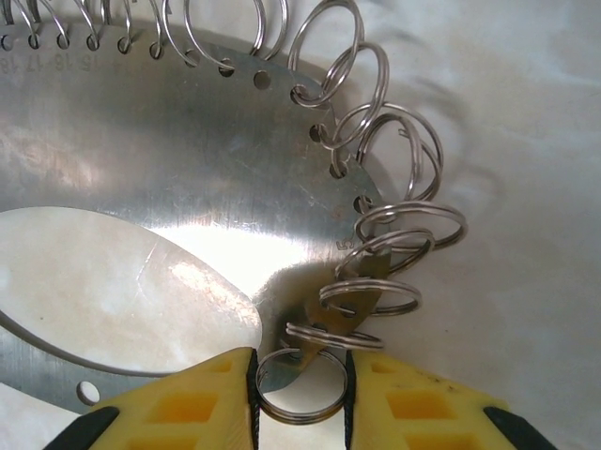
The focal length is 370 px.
Q: Estimate how far from the lens the point at <590, 193> is. (in m) Number only.
A: 0.076
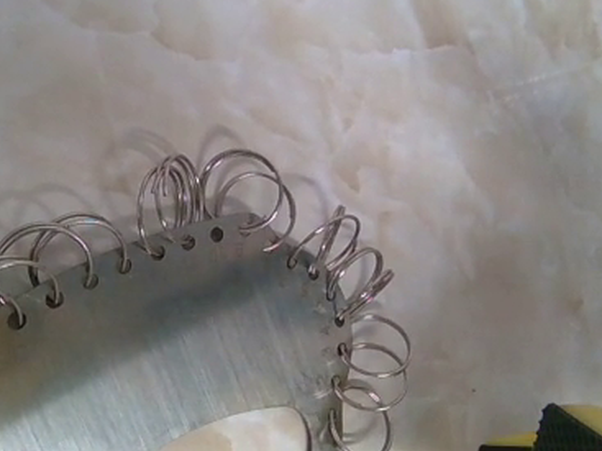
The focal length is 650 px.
Q: Estimate how far from the lens the point at <442, 184> is. (in m) Number only.
A: 0.254
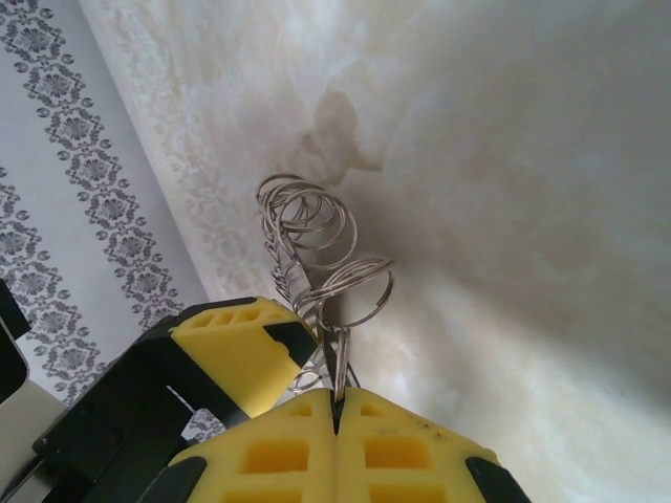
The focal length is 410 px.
Q: Estimate how far from the lens the point at <239, 211> is. (in m) Number only.
A: 0.266
